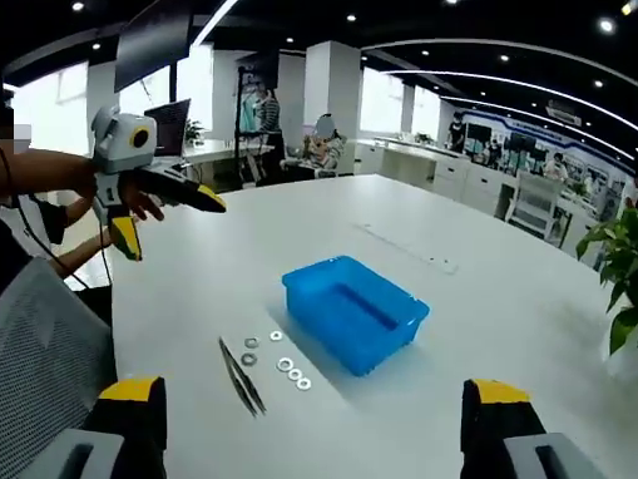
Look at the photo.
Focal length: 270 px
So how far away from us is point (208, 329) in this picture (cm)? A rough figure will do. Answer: 32 cm
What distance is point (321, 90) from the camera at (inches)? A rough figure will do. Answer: 154 in
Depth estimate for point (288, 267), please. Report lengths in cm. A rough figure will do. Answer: 47 cm
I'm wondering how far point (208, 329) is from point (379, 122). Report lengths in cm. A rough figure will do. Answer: 571 cm
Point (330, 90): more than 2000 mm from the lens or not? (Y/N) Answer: Y
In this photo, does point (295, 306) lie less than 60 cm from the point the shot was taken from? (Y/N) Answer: Y
